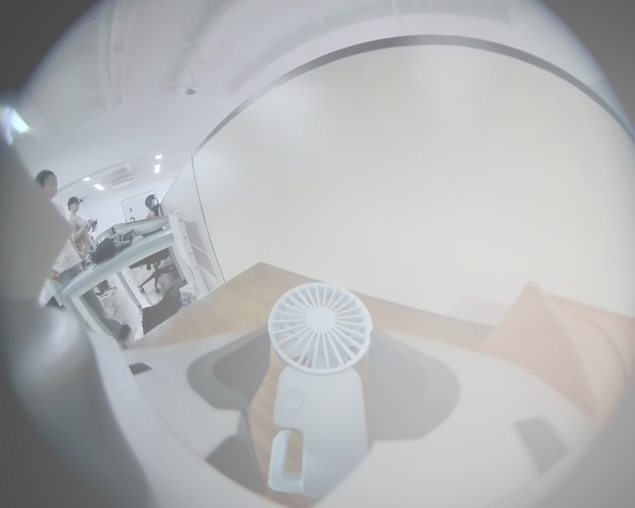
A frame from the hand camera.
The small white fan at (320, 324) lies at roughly 0.092 metres from the camera.
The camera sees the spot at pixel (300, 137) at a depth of 0.133 metres.
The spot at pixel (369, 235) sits 0.141 metres from the camera.
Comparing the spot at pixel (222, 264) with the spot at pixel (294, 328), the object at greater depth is the spot at pixel (222, 264).
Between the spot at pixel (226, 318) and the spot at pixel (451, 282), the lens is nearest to the spot at pixel (451, 282).
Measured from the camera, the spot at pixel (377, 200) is 0.123 metres away.
